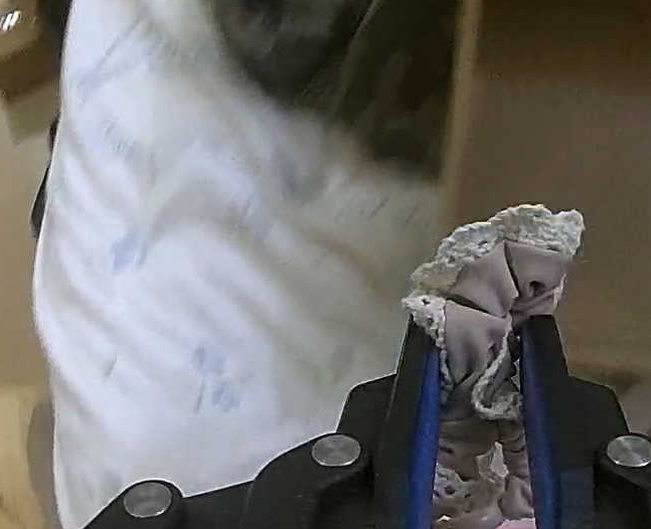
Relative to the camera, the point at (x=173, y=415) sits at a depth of 275 millimetres.
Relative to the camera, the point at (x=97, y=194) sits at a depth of 321 millimetres.
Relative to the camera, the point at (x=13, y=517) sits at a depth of 559 millimetres.
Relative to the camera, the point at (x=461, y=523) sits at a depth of 119 millimetres.
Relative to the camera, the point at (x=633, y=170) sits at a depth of 274 millimetres.
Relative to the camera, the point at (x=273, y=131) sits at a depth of 312 millimetres.
